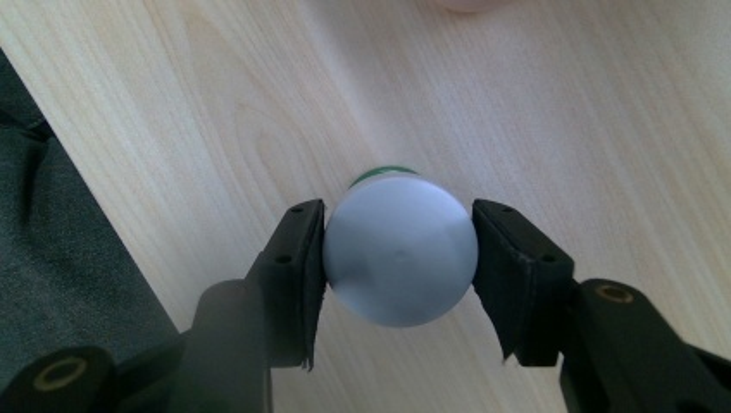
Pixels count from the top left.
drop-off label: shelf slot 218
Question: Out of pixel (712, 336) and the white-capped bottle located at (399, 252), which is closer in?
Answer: the white-capped bottle located at (399, 252)

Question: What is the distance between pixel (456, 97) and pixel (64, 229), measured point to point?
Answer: 23.7 centimetres

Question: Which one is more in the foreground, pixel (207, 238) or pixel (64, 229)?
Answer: pixel (207, 238)

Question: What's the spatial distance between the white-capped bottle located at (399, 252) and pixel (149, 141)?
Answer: 11.7 centimetres

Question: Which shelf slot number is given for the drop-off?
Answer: The drop-off is shelf slot 218.

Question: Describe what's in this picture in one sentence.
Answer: Seen from above, a black two-fingered gripper has a round white-topped object with a bit of green showing at its edge between its fingers, over a light wood-grain surface with dark fabric off to the left.

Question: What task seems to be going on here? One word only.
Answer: Grasping

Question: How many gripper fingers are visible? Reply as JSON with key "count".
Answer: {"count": 2}

